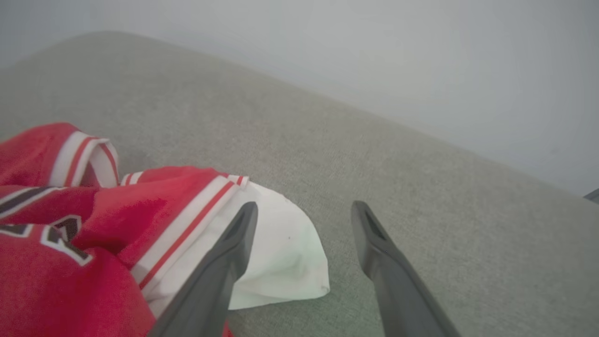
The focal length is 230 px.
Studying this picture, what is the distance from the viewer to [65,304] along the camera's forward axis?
0.097m

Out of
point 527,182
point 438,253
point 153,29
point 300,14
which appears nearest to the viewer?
point 438,253

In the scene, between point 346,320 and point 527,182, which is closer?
point 346,320

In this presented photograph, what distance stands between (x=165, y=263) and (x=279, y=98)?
0.225 m

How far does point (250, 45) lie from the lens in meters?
0.469

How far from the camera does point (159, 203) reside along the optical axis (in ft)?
0.471

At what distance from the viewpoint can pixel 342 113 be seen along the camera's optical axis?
0.943 ft

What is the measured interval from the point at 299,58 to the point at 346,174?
1.003ft

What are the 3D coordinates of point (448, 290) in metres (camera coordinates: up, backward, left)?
(-0.092, -0.169, -0.112)

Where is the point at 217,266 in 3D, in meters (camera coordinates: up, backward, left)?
(-0.031, -0.073, 0.025)

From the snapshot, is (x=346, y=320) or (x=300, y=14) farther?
(x=300, y=14)

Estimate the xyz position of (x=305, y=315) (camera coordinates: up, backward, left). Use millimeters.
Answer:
(-101, -157, -5)

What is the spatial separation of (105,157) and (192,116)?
4.36 inches

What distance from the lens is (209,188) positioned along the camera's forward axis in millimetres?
154

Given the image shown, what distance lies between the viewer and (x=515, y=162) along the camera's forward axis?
38.7cm

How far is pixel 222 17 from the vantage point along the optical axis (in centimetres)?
45.2

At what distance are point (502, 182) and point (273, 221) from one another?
246 millimetres

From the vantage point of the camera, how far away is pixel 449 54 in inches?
12.76

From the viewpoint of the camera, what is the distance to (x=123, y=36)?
0.406 metres

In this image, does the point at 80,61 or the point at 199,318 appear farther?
the point at 80,61

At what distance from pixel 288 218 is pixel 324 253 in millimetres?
39

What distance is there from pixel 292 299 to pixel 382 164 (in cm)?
15.3

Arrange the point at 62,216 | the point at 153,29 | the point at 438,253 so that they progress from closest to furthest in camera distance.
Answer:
the point at 62,216, the point at 438,253, the point at 153,29
